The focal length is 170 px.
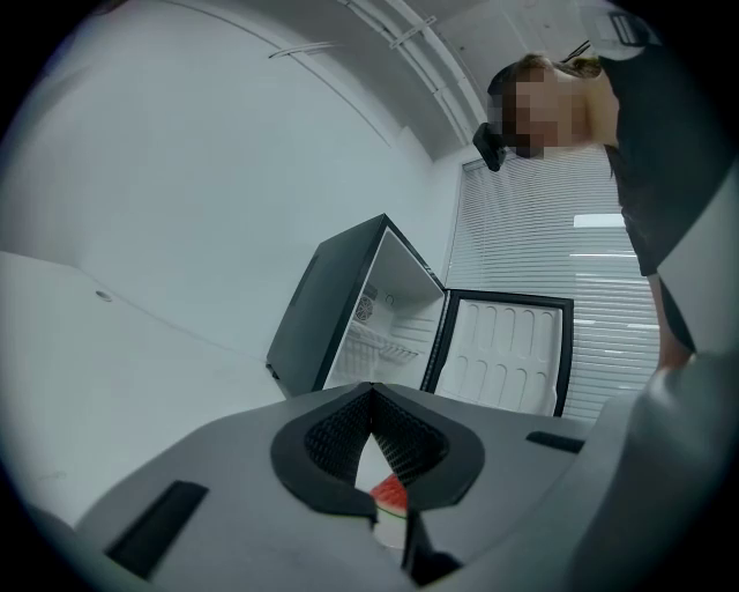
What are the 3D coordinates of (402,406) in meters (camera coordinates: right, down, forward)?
(0.016, 0.051, 0.074)

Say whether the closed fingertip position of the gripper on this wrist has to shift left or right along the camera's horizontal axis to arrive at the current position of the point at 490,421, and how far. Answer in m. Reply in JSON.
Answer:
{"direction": "right", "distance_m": 0.042}

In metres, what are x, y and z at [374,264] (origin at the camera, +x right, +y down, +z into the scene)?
(0.020, -0.108, 0.559)

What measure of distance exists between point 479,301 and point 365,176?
803 mm

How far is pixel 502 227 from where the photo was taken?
683 mm

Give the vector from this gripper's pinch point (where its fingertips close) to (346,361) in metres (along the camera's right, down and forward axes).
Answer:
(-0.084, 0.173, 0.485)

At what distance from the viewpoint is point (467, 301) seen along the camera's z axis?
1.867ft

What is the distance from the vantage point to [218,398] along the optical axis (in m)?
0.224

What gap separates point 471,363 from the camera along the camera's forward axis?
479mm

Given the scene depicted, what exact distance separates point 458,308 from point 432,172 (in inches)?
50.47

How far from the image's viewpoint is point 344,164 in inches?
28.51

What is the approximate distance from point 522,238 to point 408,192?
0.734 m

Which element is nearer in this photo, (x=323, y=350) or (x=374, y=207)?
(x=323, y=350)

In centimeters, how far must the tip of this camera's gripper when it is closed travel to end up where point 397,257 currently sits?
42.9

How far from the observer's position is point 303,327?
0.417 meters

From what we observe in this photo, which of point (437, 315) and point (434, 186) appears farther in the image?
point (434, 186)

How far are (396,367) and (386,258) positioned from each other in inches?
15.73

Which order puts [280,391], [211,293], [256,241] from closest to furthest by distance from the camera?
[280,391]
[211,293]
[256,241]

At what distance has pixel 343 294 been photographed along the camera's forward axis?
1.163ft

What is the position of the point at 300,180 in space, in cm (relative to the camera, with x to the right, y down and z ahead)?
(-27.0, -46.6, 59.7)

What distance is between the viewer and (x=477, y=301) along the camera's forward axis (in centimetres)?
54.7

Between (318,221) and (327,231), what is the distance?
56 mm

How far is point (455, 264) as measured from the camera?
78.2 centimetres

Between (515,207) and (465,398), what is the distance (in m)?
0.907

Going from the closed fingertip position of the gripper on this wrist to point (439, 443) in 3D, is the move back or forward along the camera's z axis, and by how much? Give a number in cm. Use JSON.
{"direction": "back", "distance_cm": 6.0}

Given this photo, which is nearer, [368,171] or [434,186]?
[368,171]

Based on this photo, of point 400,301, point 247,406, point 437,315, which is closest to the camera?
point 247,406
